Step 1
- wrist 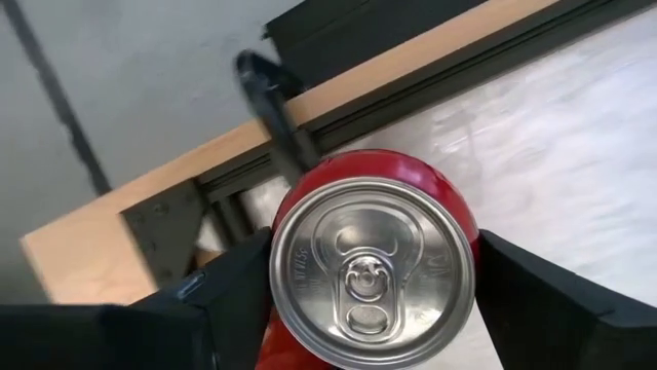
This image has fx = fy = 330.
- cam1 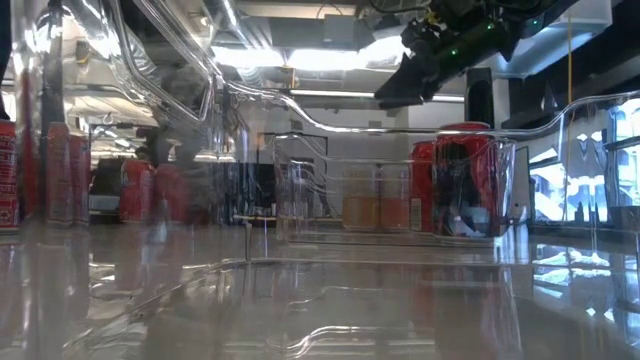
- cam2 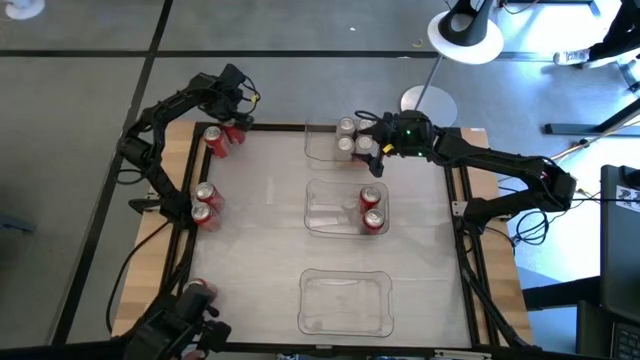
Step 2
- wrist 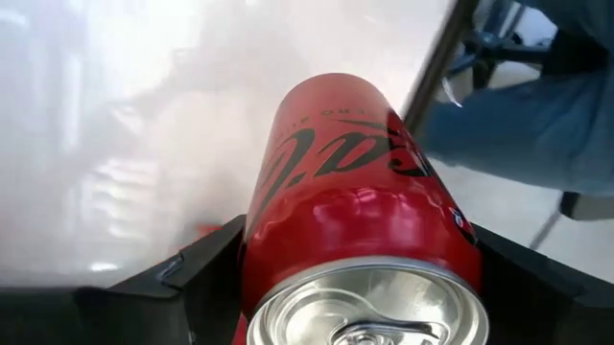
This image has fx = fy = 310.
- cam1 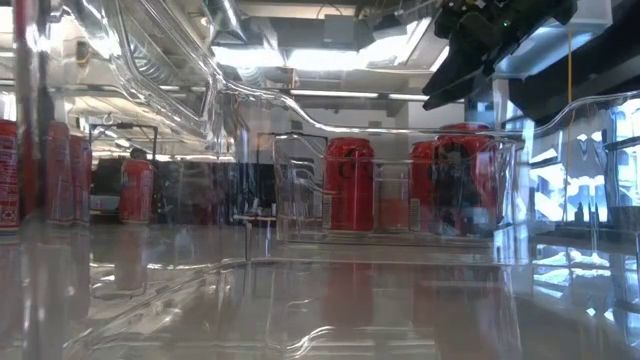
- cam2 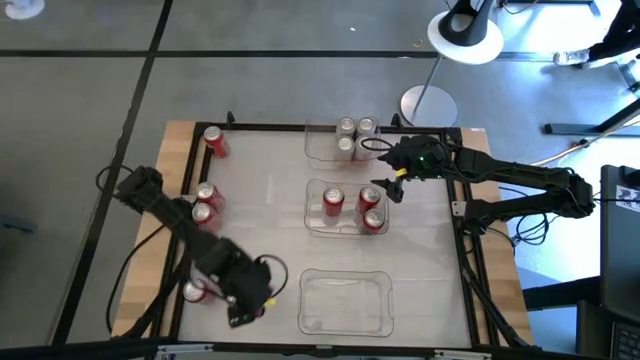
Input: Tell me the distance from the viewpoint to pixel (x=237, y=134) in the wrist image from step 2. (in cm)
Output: It's 25.5cm away.
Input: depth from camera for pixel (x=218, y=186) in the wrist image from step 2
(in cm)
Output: 27.2cm or so.
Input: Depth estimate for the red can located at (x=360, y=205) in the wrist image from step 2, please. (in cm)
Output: Looks like 6.7cm.
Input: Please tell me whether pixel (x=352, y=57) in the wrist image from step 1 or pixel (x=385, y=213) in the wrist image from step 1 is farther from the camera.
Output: Probably pixel (x=352, y=57) in the wrist image from step 1.
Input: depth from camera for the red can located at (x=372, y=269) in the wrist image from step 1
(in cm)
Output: Roughly 9.1cm.
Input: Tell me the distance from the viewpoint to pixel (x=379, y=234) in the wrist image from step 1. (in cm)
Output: I'd say 9.0cm.
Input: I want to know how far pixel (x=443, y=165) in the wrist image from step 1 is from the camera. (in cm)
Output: Somewhere near 19.9cm.
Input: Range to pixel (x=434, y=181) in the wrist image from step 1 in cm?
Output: Pixel (x=434, y=181) in the wrist image from step 1 sits about 9.3cm away.
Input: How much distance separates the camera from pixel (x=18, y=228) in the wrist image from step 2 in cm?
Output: That's 24.6cm.
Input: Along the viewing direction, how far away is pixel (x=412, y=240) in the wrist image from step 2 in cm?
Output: The camera is 6.5cm from pixel (x=412, y=240) in the wrist image from step 2.
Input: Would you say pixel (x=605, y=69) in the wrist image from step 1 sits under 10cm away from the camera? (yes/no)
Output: no
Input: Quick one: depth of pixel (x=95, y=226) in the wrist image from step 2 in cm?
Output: Around 26.1cm.
